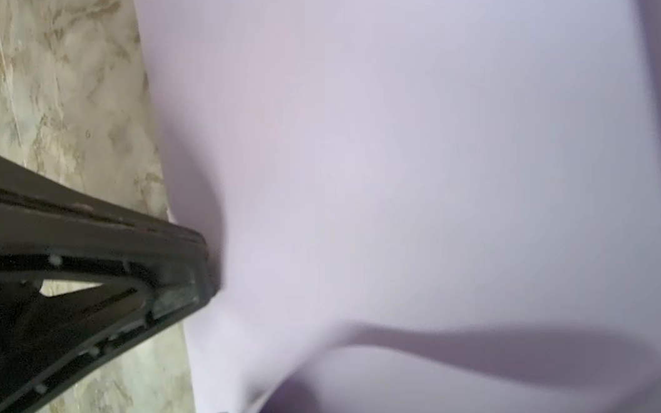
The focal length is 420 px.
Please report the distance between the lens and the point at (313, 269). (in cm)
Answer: Estimated at 7.7 cm.
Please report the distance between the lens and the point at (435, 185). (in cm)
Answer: Estimated at 6.0 cm.
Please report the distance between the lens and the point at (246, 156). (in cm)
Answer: Estimated at 8.5 cm.
